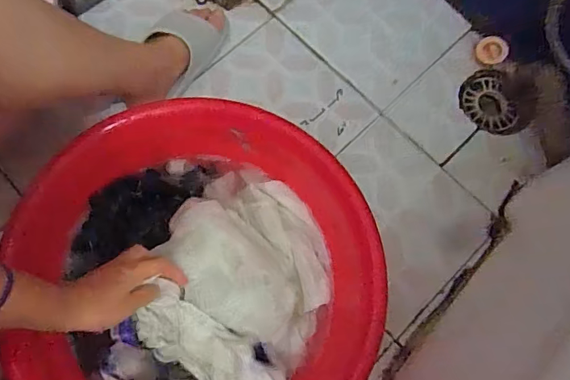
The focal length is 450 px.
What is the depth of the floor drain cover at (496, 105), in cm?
72.1
